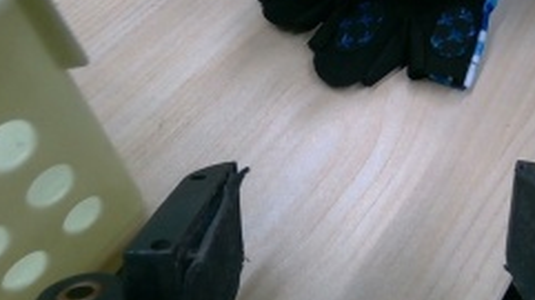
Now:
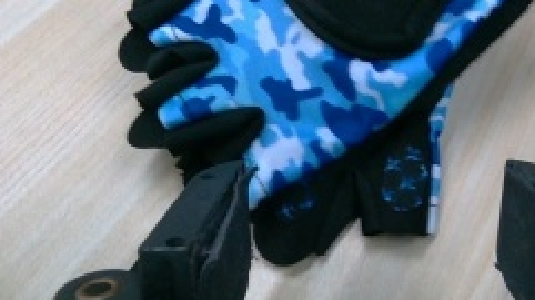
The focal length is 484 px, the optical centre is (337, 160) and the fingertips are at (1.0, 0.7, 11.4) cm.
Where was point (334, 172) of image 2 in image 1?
[390, 21]
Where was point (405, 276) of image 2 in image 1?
[439, 119]
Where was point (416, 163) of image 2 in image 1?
[466, 23]
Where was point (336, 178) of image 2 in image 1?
[393, 26]
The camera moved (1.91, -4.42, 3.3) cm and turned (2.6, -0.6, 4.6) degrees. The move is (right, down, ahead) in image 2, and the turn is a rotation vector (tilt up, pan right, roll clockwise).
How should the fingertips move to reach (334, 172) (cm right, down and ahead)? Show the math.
Same point in image 1: (390, 21)
Lens distortion: small
Without the rotation = (390, 21) rotated by (-2.6, 0.6, -4.6) degrees = (384, 40)
Shift in y = 40 - 172 = -132 px
Pixels from centre = 40 - 160 = -120 px
Depth = (focal length · move down - pixels from centre · move ahead) / shift = (484 · (-4.42) - (-120) · 3.3) / (-132) = (-2139.28 - (-396)) / (-132) = -1743.28 / (-132) = 13.2 cm
Right of the camera = (x - centre x) · depth / focal length = (334 - 337) · 13.2 / 484 = -0.1 cm
Down from the camera = (y - centre y) · depth / focal length = (172 - 160) · 13.2 / 484 = 0.3 cm
From the fingertips = (right, down, depth) - fingertips = (-0.1, 0.3, 13.2) - (1.0, 0.7, 11.4) = (-1.1, -0.4, 1.8) cm
Between the fingers? no
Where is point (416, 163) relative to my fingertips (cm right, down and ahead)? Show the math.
Same point in image 1: (466, 23)
Lens distortion: small
Without the rotation = (466, 23) rotated by (-2.6, 0.6, -4.6) degrees = (459, 36)
Shift in y = 36 - 163 = -127 px
Pixels from centre = 36 - 160 = -124 px
Depth = (focal length · move down - pixels from centre · move ahead) / shift = (484 · (-4.42) - (-124) · 3.3) / (-127) = (-2139.28 - (-409.2)) / (-127) = -1730.08 / (-127) = 13.6 cm
Right of the camera = (x - centre x) · depth / focal length = (416 - 337) · 13.6 / 484 = 2.2 cm
Down from the camera = (y - centre y) · depth / focal length = (163 - 160) · 13.6 / 484 = 0.1 cm
From the fingertips = (right, down, depth) - fingertips = (2.2, 0.1, 13.6) - (1.0, 0.7, 11.4) = (1.2, -0.6, 2.2) cm
Between the fingers? no
